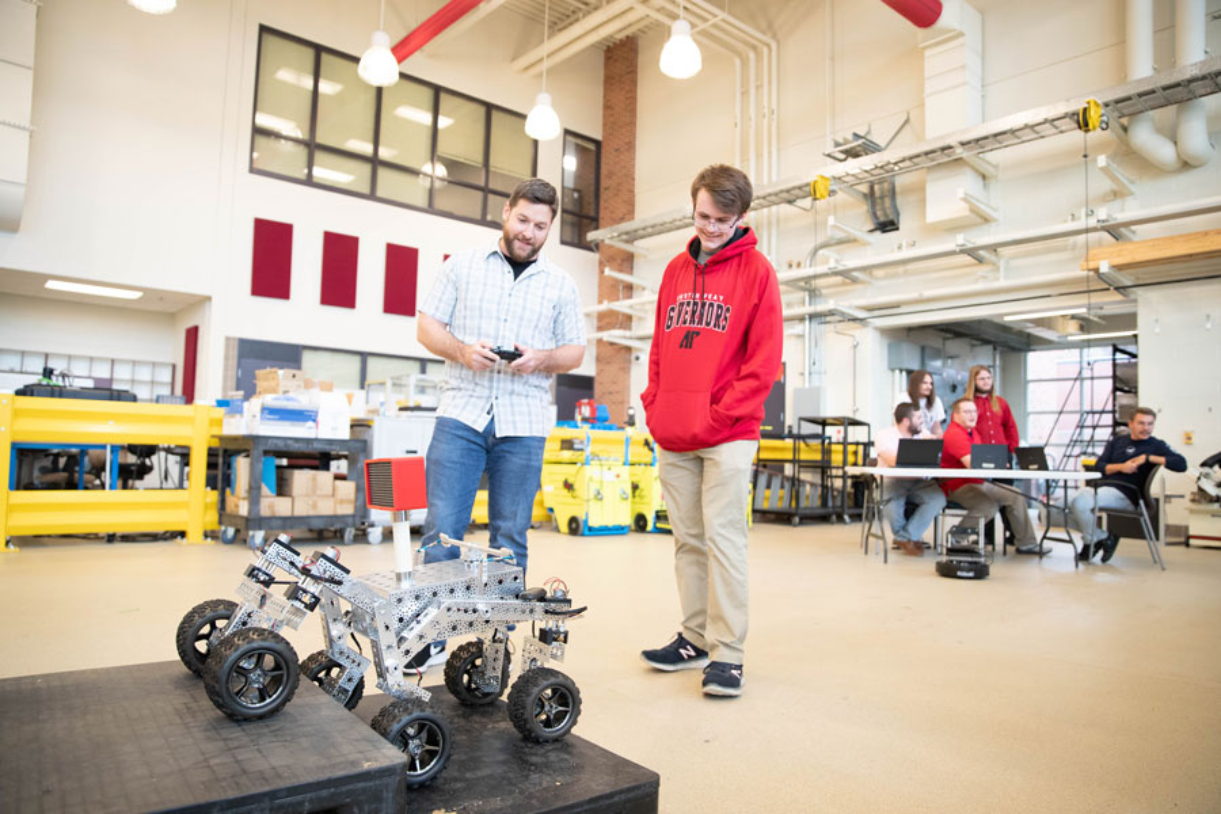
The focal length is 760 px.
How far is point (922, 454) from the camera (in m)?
5.066
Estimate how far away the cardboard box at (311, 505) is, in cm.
515.2
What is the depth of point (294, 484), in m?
5.133
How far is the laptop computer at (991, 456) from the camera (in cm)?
494.1
